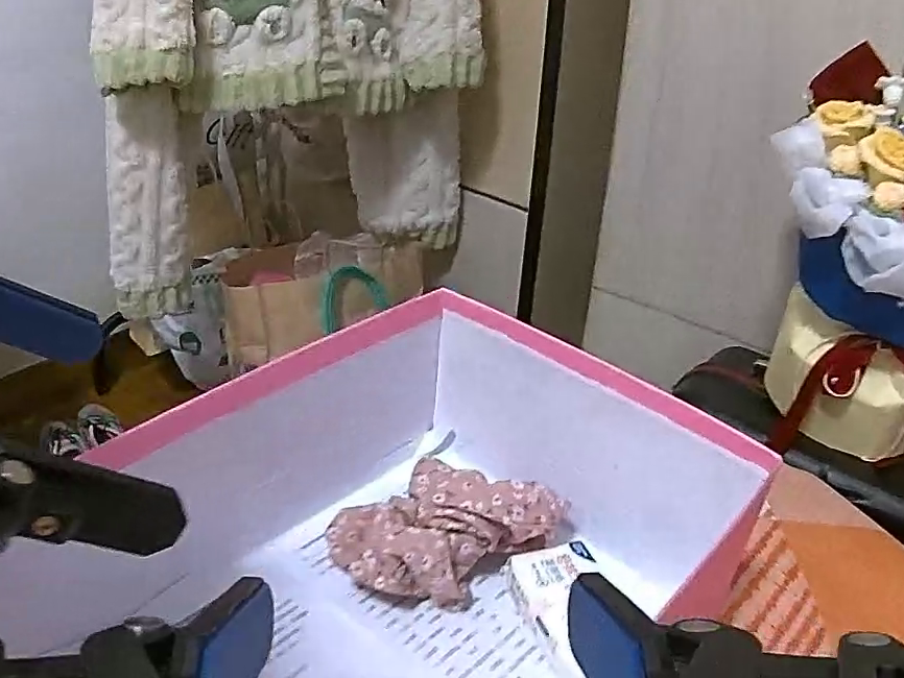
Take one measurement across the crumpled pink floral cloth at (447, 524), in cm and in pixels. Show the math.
Real size ≈ 8.7 cm
Edge pixels: (360, 587), (511, 480)
Size in pixels = √((511 - 360)² + (587 - 480)²) = 185 px
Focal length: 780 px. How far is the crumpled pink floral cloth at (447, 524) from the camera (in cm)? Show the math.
Distance = focal length × real size / size in pixels = 780 × 8.7 / 185 = 36.7 cm
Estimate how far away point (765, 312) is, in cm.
92.0
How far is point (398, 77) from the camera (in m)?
1.04
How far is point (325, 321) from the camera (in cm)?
113.9
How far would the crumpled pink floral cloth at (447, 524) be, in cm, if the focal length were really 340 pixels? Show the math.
Distance = focal length × real size / size in pixels = 340 × 8.7 / 185 = 16.0 cm
